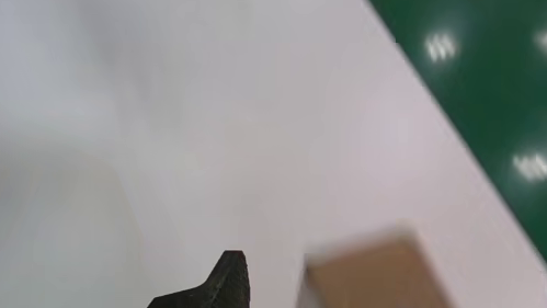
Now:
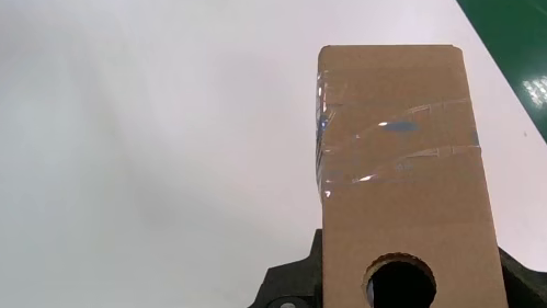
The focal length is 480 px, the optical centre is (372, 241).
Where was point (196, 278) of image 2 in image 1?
out of view
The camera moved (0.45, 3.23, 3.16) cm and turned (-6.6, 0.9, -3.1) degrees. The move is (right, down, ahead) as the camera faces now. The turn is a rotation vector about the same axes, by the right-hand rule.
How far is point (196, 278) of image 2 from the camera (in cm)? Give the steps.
Same point in image 1: out of view, so can't triangulate
Depth by eye ~ 31.9 cm
